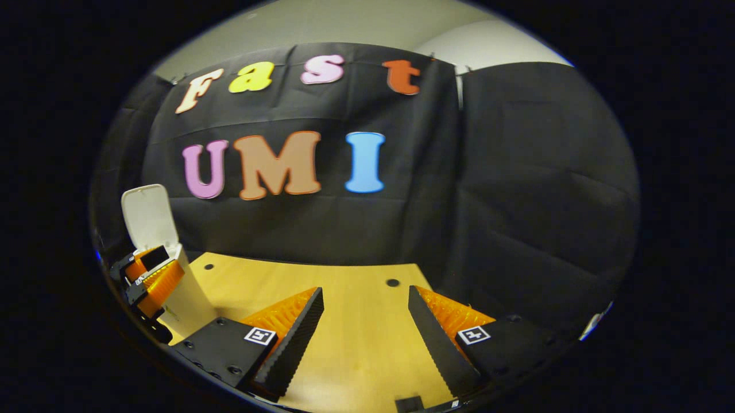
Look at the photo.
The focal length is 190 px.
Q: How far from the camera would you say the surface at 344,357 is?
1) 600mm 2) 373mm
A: 2)
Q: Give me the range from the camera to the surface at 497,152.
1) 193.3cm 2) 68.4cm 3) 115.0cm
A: 2)
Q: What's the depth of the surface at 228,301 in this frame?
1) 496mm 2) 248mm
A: 1)
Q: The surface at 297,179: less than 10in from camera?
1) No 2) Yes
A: 1)
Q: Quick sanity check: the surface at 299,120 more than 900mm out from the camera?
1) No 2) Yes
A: 1)
